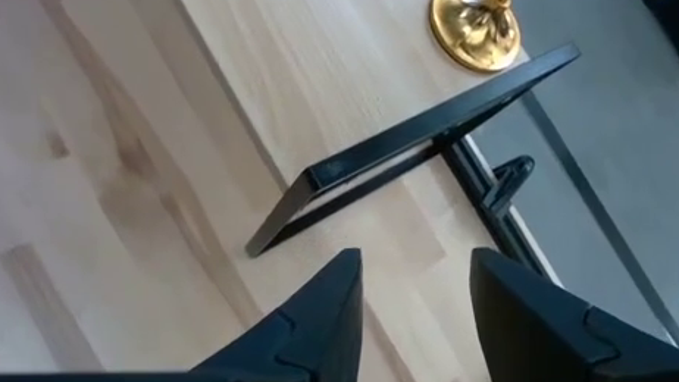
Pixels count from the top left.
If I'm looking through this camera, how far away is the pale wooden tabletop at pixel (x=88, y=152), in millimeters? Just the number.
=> 346
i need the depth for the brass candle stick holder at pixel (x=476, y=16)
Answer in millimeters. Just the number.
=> 288
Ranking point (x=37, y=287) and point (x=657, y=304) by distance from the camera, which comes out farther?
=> point (x=657, y=304)
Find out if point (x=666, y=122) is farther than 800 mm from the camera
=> yes
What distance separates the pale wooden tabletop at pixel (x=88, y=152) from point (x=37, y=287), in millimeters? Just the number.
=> 94
